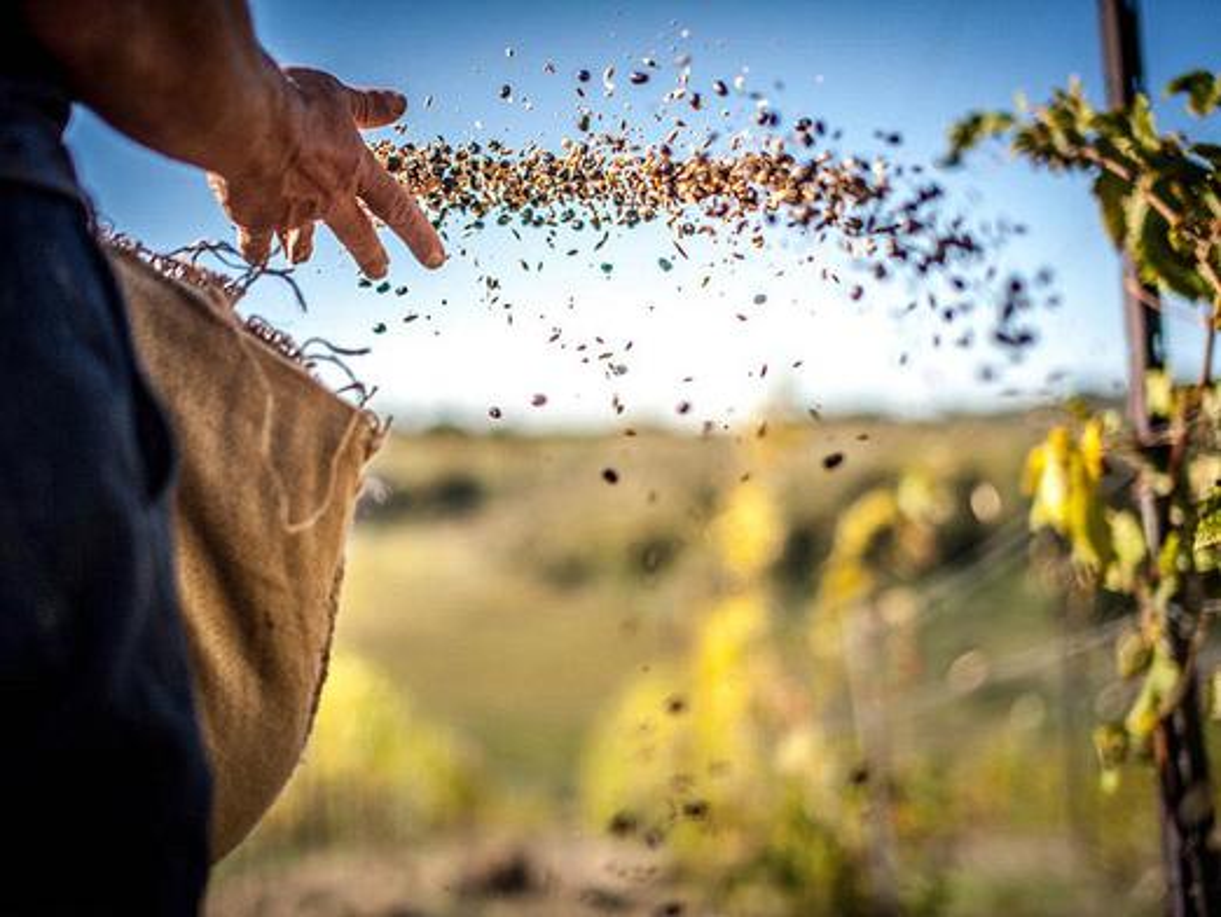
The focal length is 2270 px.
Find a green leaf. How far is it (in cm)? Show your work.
Location: (1126, 550)
Endpoints: (1123, 590), (1126, 511)
Size in the image = sqrt((1126 - 1123)**2 + (590 - 511)**2) = 79 px
Physical size ~ 6.9 cm
Distance = focal length * physical size / size in the image = 2270 * 6.9 / 79 = 198.3 cm
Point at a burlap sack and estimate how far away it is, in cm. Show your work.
Location: (249, 532)
Endpoints: (216, 293), (249, 831)
Size in the image = sqrt((249 - 216)**2 + (831 - 293)**2) = 539 px
Physical size ~ 38.7 cm
Distance = focal length * physical size / size in the image = 2270 * 38.7 / 539 = 163.0 cm
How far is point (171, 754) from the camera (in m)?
1.20
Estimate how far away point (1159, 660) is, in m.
1.94
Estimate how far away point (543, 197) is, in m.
1.66
